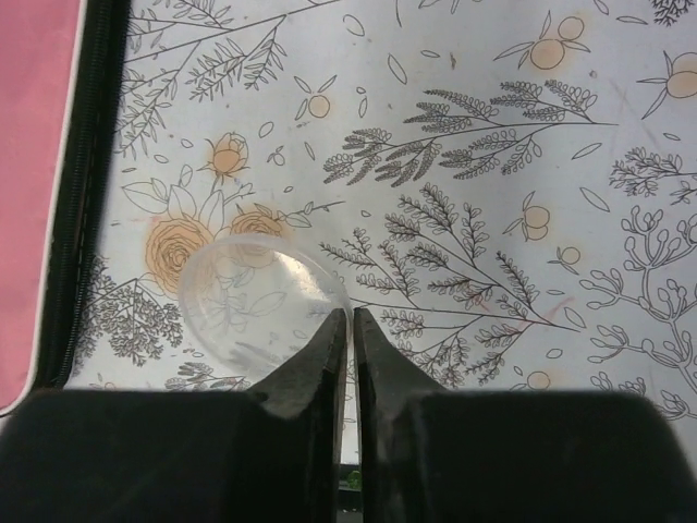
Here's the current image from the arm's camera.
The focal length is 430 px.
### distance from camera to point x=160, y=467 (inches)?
I'd estimate 1.4in.

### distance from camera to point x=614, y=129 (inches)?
I'd estimate 6.1in.

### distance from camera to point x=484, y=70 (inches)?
I'd estimate 6.3in.

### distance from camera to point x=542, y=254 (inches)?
I'd estimate 6.7in.

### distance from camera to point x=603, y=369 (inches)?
I'd estimate 6.8in.

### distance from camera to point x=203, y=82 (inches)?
I'd estimate 7.3in.

